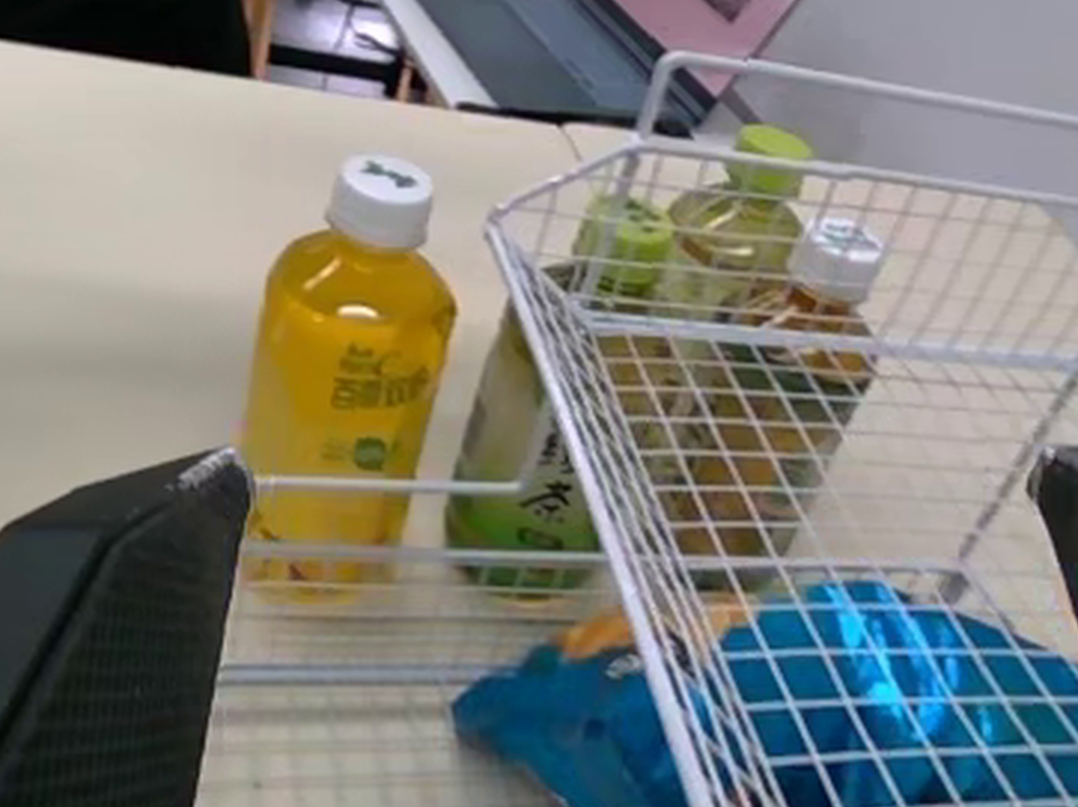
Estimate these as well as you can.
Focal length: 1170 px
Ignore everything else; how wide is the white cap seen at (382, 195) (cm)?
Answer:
It measures about 3 cm.
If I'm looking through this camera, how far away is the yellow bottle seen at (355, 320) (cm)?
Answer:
I'd estimate 34 cm.
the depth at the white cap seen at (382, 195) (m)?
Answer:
Around 0.33 m.
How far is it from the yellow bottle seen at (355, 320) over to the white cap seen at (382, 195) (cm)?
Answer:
Estimated: 4 cm.
